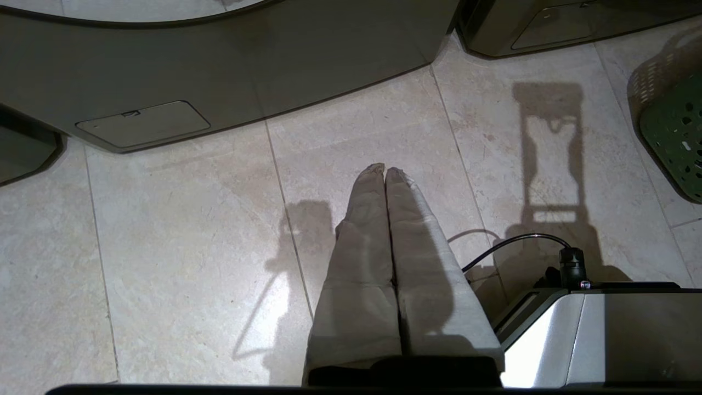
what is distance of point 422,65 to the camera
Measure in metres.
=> I'd say 0.672 m.
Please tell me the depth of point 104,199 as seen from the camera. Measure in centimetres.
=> I'd say 63.7 cm.
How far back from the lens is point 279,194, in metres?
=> About 0.647 m.
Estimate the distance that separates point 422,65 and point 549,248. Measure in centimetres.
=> approx 40.5 cm
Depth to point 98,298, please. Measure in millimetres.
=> Depth: 610 mm.
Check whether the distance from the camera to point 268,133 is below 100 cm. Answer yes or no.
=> Yes.
